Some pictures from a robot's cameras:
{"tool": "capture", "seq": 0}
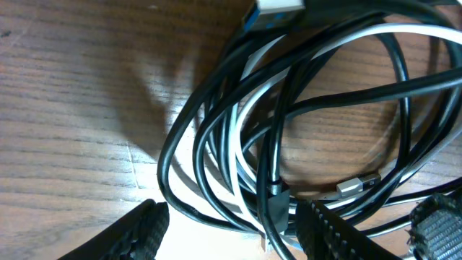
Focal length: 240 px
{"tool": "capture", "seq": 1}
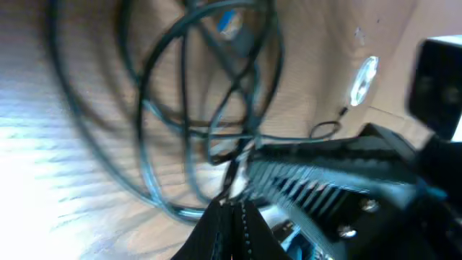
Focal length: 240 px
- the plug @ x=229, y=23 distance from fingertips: 13 centimetres
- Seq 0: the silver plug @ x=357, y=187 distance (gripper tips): 9 centimetres
